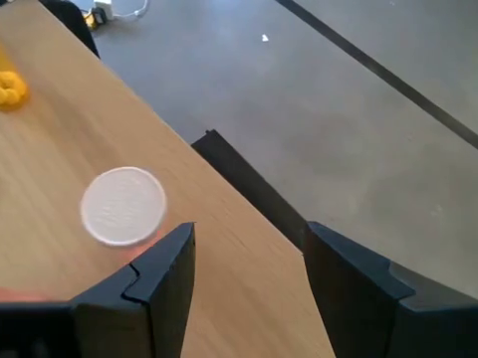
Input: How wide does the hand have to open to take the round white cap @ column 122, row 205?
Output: 26 mm
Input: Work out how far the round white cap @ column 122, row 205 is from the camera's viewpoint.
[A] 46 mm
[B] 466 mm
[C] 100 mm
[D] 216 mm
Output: C
